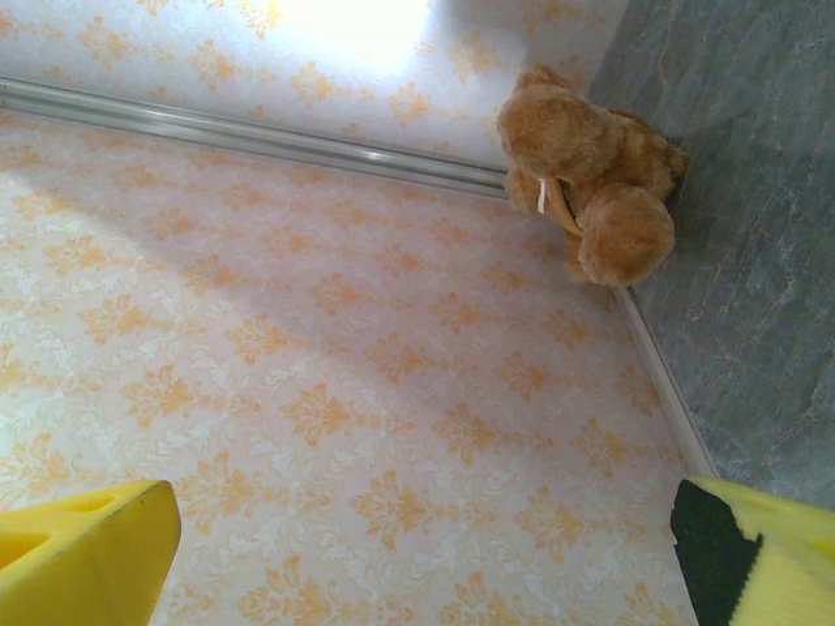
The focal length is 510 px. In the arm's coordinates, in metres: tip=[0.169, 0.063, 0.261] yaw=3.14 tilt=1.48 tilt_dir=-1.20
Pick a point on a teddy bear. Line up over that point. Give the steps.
Teddy bear: at (590, 171)
Going straight down, the gripper lands: right of the picture
Error right in the picture ~ -0.098 m
Error up in the picture ~ 0.319 m
Picture right, in the arm's axes = (cos(yaw), sin(yaw)) = (cos(3.14), sin(3.14)) = (-1.000, 0.002)
Picture up, in the arm's axes = (-sin(yaw), cos(yaw)) = (-0.002, -1.000)
Move = error right * picture right + error up * picture up = -0.098 * (-1.000, 0.002) + 0.319 * (-0.002, -1.000) = (0.097, -0.319) m
New position = tip + move = (0.169, 0.063) + (0.097, -0.319) = (0.266, -0.256) m
Distance to move = sqrt(0.097**2 + (-0.319)**2) = 0.333 m
Lined up already (within 0.02 m)? 0.333 >= 0.02, so no
